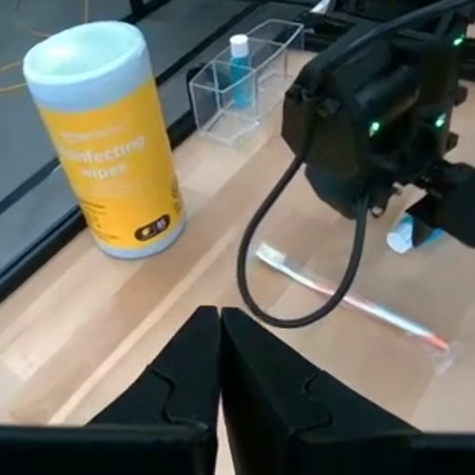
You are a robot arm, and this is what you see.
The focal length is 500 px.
Q1. If the camera focused exactly on the yellow canister, would the small blue bottle at <237, 40> be blurred because it lies in front of the focus or behind the focus?
A1. behind the focus

Q2. In a selfie-style mirrored version of this photo, is the yellow canister on the left side?
A2. no

Q3. Reading the scene right to left like a line of text, which comes first, the yellow canister or the small blue bottle at <237, 40>?
A3. the small blue bottle

